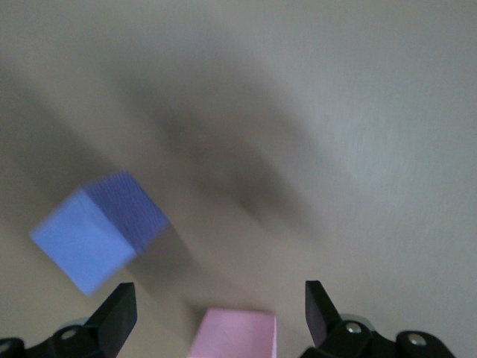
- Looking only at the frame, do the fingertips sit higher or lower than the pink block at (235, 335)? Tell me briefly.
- In the frame, the fingertips appear higher than the pink block at (235, 335).
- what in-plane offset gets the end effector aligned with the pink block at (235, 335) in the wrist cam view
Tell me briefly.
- 0.3 inches to the right and 2.9 inches down.
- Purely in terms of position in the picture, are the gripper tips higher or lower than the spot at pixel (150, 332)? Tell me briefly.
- In the picture, the gripper tips appear higher than the spot at pixel (150, 332).
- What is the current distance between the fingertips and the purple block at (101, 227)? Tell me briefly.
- Close to 3.8 inches.
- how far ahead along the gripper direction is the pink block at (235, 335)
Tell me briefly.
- Close to 2.4 inches.
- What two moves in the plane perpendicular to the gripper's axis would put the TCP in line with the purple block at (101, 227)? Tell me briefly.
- Shift 3.3 inches to the left and 0.9 inches up.
